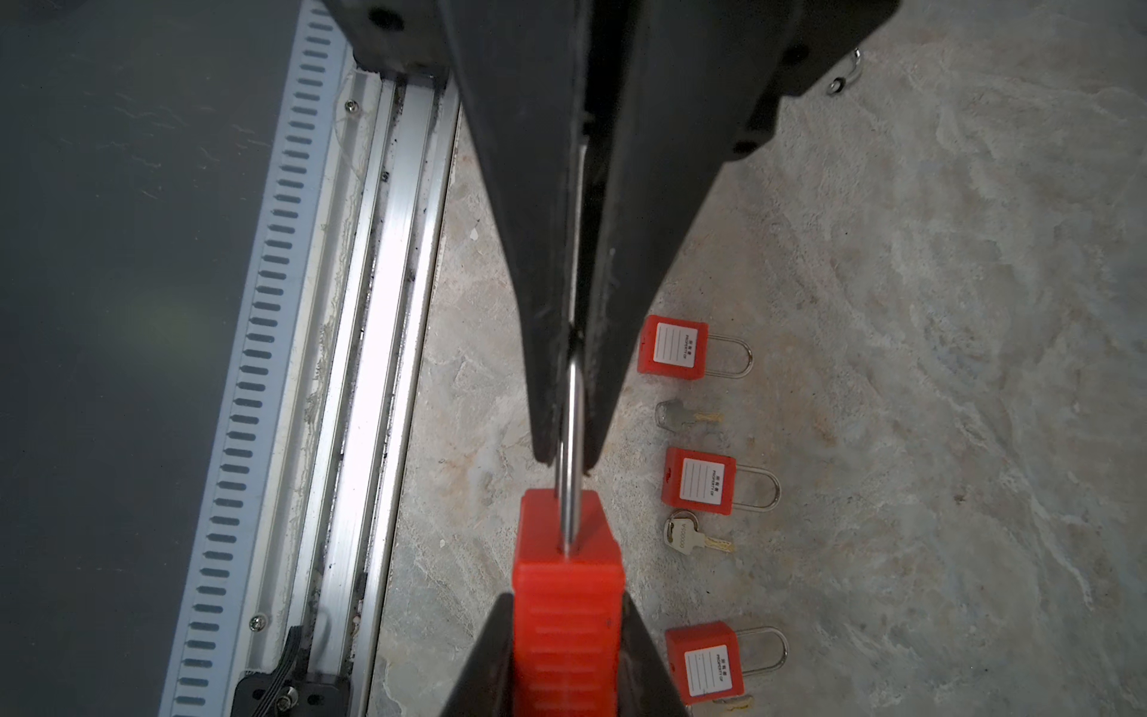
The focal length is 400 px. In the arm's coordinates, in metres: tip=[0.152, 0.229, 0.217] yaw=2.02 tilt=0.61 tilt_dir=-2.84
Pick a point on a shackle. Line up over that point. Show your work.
Shackle: pixel (569, 435)
Spot straight below the gripper: (547, 617)
Error right in the picture ~ 0.002 m
Error up in the picture ~ 0.039 m
Picture right, in the arm's axes = (cos(yaw), sin(yaw)) = (cos(2.02), sin(2.02)) = (-0.434, 0.901)
Picture up, in the arm's axes = (-sin(yaw), cos(yaw)) = (-0.901, -0.434)
Move = error right * picture right + error up * picture up = 0.002 * (-0.434, 0.901) + 0.039 * (-0.901, -0.434) = (-0.036, -0.015) m
Target = tip + move = (0.152, 0.229) + (-0.036, -0.015) = (0.116, 0.214) m
Length of the move = sqrt((-0.036)**2 + (-0.015)**2) = 0.039 m
Lined up before the move (within 0.02 m)? 0.039 >= 0.02, so no
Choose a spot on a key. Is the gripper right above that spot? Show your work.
Key: pixel (683, 538)
Spot straight below the gripper: (547, 617)
Error right in the picture ~ 0.122 m
Error up in the picture ~ -0.026 m (measured parallel to the ground, though from here the point appears above the landing spot)
Picture right, in the arm's axes = (cos(yaw), sin(yaw)) = (cos(2.02), sin(2.02)) = (-0.434, 0.901)
Picture up, in the arm's axes = (-sin(yaw), cos(yaw)) = (-0.901, -0.434)
Move = error right * picture right + error up * picture up = 0.122 * (-0.434, 0.901) + (-0.026) * (-0.901, -0.434) = (-0.030, 0.121) m
Target = tip + move = (0.152, 0.229) + (-0.030, 0.121) = (0.122, 0.350) m
Length of the move = sqrt((-0.030)**2 + 0.121**2) = 0.125 m
Lined up (within 0.02 m)? 0.125 >= 0.02, so no
